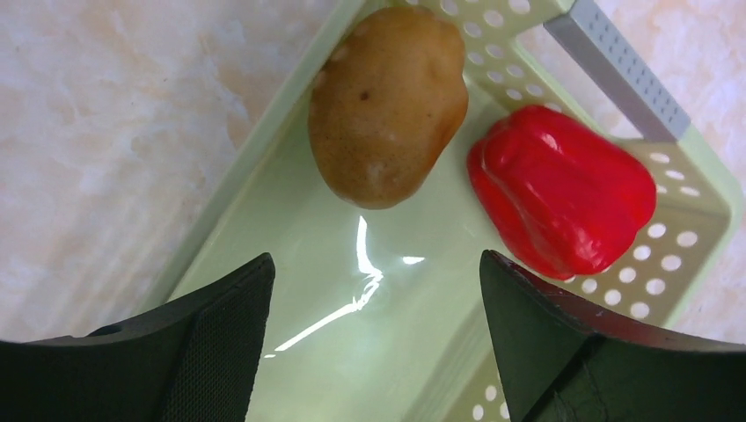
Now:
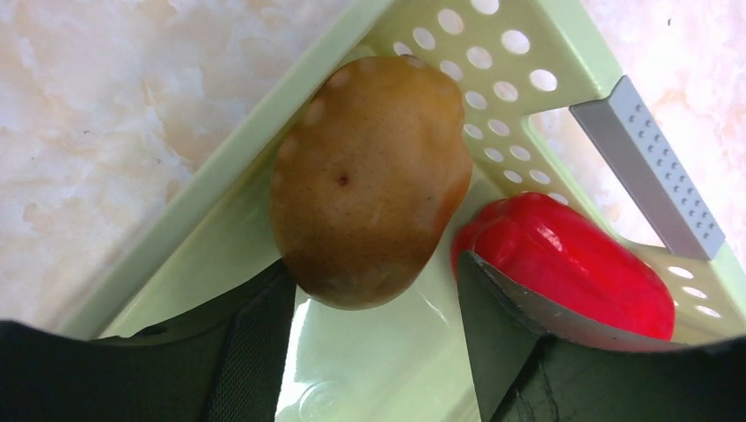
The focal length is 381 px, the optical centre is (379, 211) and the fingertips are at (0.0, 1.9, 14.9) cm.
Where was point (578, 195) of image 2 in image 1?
[567, 102]
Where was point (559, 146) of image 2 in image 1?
[555, 60]
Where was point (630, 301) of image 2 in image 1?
[617, 187]
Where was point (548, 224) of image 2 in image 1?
[544, 129]
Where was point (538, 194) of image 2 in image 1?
[535, 106]
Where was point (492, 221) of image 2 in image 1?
[497, 132]
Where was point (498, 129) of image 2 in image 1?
[494, 53]
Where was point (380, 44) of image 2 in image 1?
out of view
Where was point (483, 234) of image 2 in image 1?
[489, 143]
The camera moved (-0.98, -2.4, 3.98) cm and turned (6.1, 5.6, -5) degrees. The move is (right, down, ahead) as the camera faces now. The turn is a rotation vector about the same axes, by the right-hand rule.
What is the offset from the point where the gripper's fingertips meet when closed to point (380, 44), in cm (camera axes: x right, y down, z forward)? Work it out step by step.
Match in image 1: out of view, so can't triangulate
Estimated depth ≈ 14.8 cm
Right of the camera = (x - centre x) * depth / focal length = (380 - 379) * 14.8 / 381 = 0.0 cm
Down from the camera = (y - centre y) * depth / focal length = (44 - 211) * 14.8 / 381 = -6.5 cm
From the fingertips = (right, down, depth) - fingertips = (0.0, -6.5, 14.8) - (0.0, 1.9, 14.9) = (0.0, -8.4, -0.1) cm
If I closed now, would that point be between the fingertips? no
